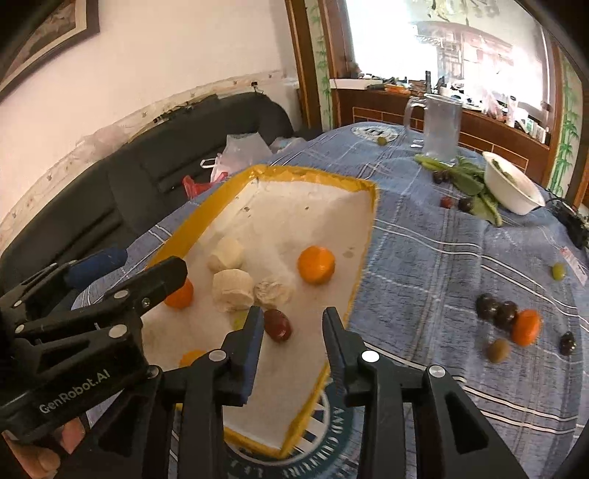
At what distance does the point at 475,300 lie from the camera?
0.518 ft

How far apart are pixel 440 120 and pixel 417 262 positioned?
31.0 centimetres

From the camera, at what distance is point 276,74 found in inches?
47.09

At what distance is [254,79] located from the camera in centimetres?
111.6

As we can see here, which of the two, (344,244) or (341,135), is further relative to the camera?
(341,135)

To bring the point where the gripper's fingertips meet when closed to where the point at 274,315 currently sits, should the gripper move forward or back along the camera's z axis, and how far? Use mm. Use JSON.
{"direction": "forward", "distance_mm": 43}

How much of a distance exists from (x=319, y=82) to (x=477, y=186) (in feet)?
4.41

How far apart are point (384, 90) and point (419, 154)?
2.544 feet

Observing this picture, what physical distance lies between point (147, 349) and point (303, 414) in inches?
6.29

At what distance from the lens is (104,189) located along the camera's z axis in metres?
0.65

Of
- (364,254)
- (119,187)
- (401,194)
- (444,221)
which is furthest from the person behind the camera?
(119,187)

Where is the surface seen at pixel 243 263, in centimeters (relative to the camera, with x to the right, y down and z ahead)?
(-5.1, 1.0, 23.6)

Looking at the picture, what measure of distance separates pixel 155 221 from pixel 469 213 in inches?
38.36

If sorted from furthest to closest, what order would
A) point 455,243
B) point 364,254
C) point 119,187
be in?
point 119,187 → point 455,243 → point 364,254

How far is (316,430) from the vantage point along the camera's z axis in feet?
0.39

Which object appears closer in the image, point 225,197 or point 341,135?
point 225,197

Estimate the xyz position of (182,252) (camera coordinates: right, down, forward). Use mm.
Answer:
(-120, -2, 230)

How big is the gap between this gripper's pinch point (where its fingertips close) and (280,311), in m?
0.06

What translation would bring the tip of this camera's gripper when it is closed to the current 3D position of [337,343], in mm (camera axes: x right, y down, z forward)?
(18, 0, -44)

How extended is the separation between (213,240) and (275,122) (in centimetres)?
109.5

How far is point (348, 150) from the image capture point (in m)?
0.42

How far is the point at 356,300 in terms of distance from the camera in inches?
7.44

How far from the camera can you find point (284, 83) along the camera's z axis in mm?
1270

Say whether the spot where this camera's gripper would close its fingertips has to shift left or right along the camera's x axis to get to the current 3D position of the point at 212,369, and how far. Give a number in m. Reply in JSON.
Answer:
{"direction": "left", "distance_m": 0.028}

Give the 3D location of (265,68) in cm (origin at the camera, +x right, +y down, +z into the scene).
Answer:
(-17.0, -123.4, 112.2)

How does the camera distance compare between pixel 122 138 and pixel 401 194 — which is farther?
pixel 122 138

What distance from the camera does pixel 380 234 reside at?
0.796 ft
